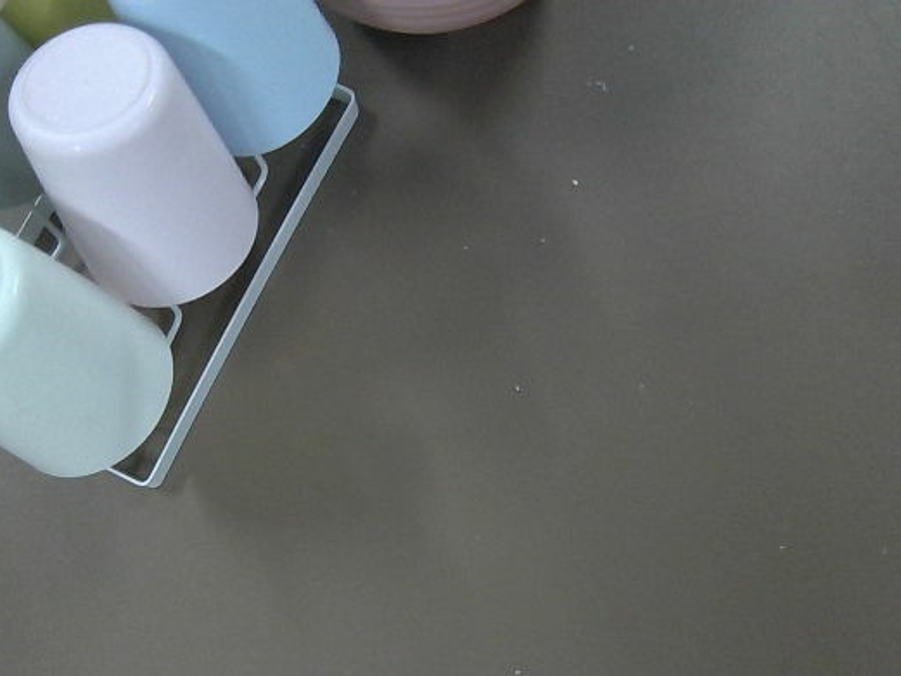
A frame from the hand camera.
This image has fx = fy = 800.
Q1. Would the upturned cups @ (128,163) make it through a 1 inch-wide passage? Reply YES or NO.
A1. NO

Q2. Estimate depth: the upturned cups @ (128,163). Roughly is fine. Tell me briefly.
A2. 11 inches.

